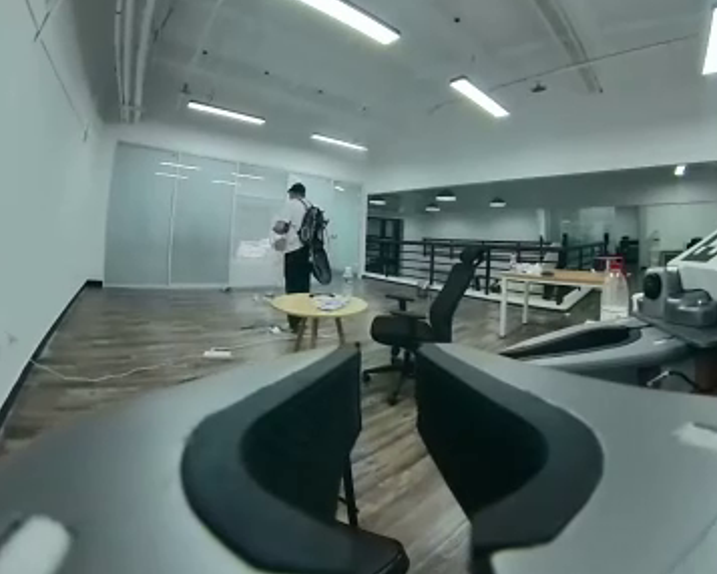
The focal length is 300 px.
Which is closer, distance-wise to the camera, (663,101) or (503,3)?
(503,3)

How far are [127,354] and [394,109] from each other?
206.92 inches

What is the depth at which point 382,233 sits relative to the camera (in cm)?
571.5

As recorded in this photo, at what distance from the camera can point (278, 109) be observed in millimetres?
4830

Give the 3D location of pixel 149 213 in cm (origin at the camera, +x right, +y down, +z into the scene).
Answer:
(-338.0, -98.7, 434.8)

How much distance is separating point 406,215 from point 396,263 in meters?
1.199

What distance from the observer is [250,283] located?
563.3 cm

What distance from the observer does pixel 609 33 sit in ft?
5.868

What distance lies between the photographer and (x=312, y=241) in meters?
3.132

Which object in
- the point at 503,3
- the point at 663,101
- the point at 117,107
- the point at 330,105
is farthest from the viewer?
the point at 330,105

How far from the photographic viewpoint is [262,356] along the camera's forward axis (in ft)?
8.934

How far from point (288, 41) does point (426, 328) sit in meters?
3.746

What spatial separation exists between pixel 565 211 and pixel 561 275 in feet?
8.997

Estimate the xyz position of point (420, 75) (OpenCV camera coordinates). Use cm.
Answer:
(87.1, -301.7, 356.9)

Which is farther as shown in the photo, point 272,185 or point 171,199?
point 272,185

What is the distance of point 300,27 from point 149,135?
3.055 metres

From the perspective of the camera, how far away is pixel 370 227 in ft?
19.599

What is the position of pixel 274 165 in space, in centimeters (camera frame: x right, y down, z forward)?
(-165.8, -224.0, 537.8)

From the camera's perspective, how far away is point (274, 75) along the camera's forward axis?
390.5 cm

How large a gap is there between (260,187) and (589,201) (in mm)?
6098

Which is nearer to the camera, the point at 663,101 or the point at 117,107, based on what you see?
the point at 663,101

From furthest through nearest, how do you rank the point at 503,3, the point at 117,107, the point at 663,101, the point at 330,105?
the point at 330,105
the point at 117,107
the point at 663,101
the point at 503,3

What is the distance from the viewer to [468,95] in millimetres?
2692
